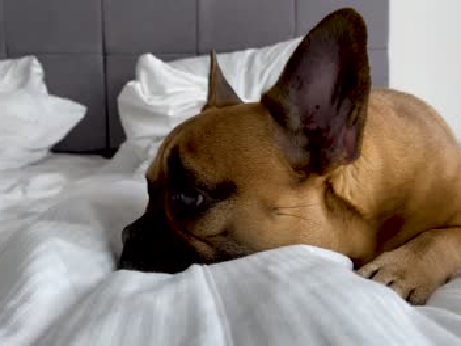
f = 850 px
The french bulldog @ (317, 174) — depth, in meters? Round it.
Maybe 0.84 m.
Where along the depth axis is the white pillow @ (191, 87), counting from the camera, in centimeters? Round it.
It's roughly 161 cm from the lens.
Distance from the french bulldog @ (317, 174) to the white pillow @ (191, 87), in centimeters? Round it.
Somewhere around 80 cm.
